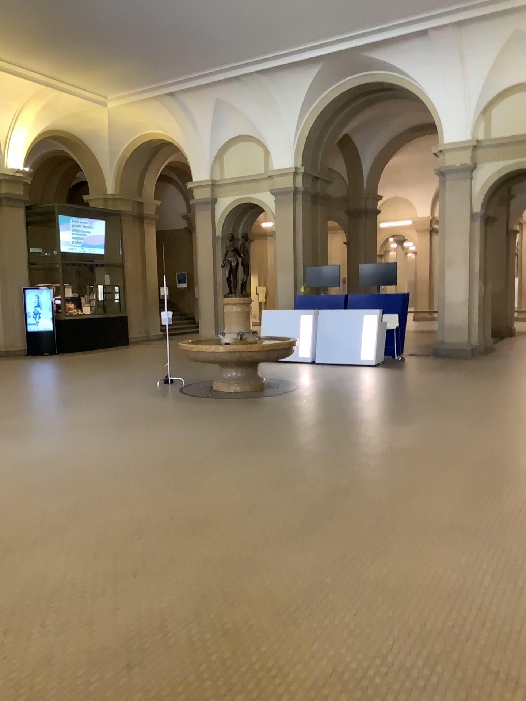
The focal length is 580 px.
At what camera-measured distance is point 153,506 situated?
169 inches

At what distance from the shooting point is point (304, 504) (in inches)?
168

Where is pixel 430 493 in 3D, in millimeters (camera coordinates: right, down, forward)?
(1274, 1137, 4406)

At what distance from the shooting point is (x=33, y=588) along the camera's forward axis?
3141mm

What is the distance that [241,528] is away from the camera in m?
3.87

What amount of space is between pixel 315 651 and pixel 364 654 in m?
0.21

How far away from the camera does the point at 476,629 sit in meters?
2.69

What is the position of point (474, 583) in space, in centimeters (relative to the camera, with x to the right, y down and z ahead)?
(113, 128, 310)

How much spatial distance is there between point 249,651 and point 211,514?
159 centimetres

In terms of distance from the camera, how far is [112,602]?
299 centimetres

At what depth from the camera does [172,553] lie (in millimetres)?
3539

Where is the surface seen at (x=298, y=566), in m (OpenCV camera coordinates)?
(0.21, 1.29, 3.34)

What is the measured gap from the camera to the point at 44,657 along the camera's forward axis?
2545 mm

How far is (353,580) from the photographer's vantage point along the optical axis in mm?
3170
